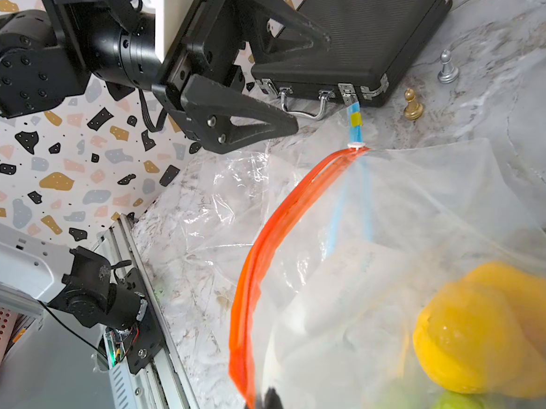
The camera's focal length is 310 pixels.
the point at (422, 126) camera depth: 440 millimetres
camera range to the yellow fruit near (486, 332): 203 millimetres
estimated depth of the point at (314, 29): 244 millimetres
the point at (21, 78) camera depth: 273 millimetres
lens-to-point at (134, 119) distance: 722 millimetres
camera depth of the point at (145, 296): 540 millimetres
